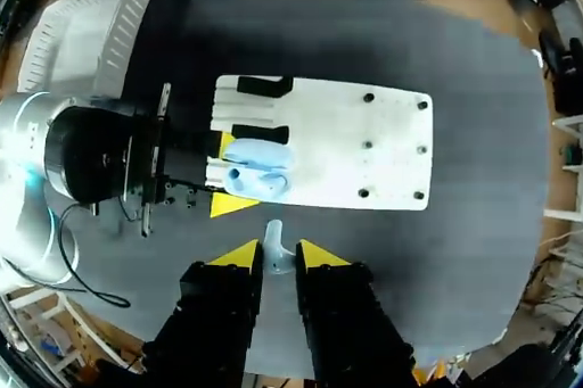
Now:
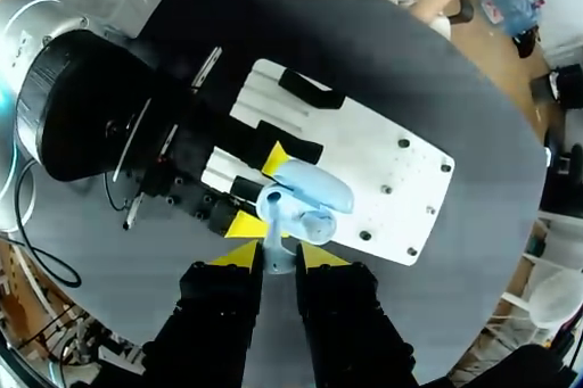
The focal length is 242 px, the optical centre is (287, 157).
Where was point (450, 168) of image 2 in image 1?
[427, 104]
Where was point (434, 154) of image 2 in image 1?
[405, 96]
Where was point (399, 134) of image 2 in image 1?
[361, 91]
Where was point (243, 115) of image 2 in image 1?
[219, 126]
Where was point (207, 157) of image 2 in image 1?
[205, 170]
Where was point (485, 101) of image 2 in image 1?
[444, 30]
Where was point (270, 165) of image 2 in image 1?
[222, 150]
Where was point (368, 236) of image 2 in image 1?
[366, 192]
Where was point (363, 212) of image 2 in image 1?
[353, 171]
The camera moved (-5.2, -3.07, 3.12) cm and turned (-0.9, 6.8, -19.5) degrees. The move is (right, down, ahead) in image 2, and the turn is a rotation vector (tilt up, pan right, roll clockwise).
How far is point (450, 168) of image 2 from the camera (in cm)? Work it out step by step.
Same point in image 1: (427, 104)
Lens distortion: too large to triangulate
Estimated depth ≈ 27.3 cm
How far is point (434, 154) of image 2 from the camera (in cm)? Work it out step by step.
Same point in image 1: (405, 96)
Lens distortion: too large to triangulate
Estimated depth ≈ 27.8 cm
